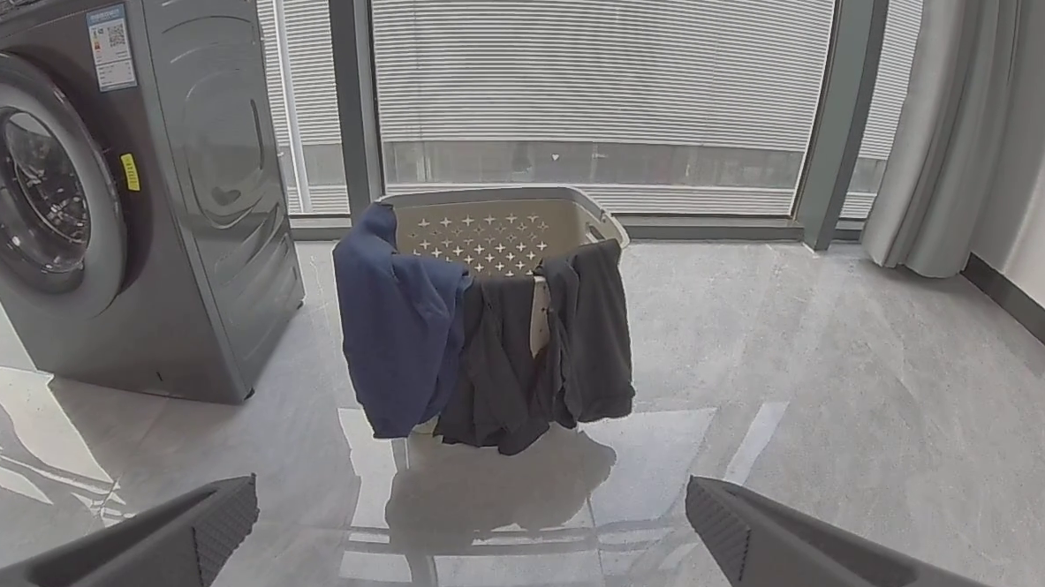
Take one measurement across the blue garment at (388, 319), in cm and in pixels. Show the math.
True size ≈ 15.6 cm
Edges: (342, 325), (462, 312)
Apparent size = √((462 − 342)² + (325 − 312)²) = 121 px
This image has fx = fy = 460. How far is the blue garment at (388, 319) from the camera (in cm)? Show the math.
Distance from the camera = focal length × true size ÷ apparent size = 460 × 15.6 ÷ 121 = 59.3 cm
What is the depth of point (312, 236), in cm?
141.1
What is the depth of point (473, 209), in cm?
81.7
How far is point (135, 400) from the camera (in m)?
0.802
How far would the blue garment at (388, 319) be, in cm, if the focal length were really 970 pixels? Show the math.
Distance from the camera = focal length × true size ÷ apparent size = 970 × 15.6 ÷ 121 = 125.1 cm
